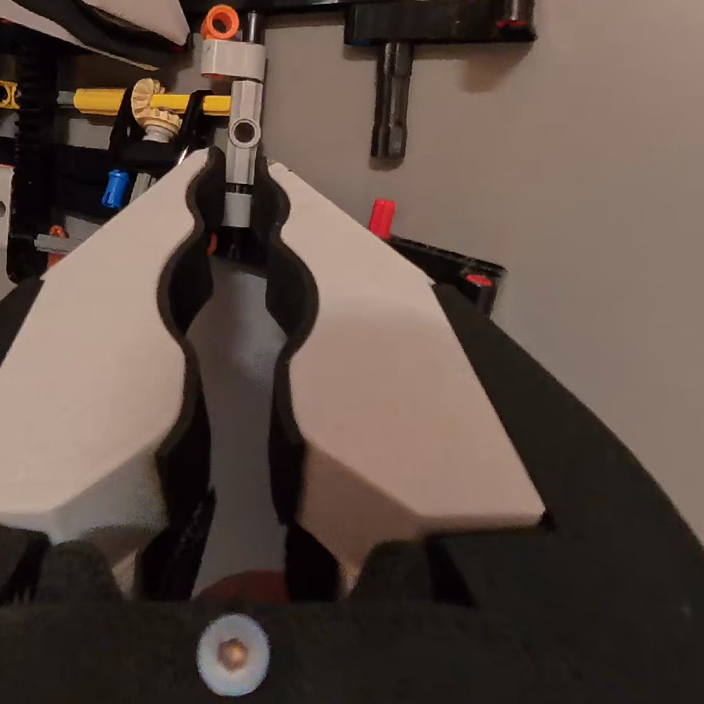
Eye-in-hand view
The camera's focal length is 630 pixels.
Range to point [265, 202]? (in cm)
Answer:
Approx. 12.1 centimetres.
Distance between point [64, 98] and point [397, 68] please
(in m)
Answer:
Approx. 0.094 metres.
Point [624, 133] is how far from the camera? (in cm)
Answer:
Approx. 12.4 centimetres.
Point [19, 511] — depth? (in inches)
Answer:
Approx. 2.5 inches.
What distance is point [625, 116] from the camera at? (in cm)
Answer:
Approx. 12.3 centimetres.
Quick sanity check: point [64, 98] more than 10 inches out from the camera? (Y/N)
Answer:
N.
